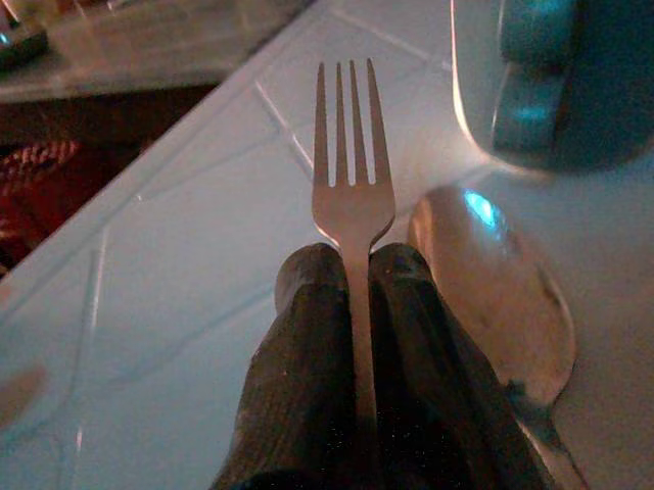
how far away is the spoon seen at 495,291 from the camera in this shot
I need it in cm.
Around 11.4 cm.
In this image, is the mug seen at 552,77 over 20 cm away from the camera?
No.
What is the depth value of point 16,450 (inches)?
Around 4.6 in.
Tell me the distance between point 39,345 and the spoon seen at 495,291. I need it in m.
Around 0.155 m.
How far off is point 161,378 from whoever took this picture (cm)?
Around 12.2 cm.
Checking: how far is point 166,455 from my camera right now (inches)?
Around 4.1 in.
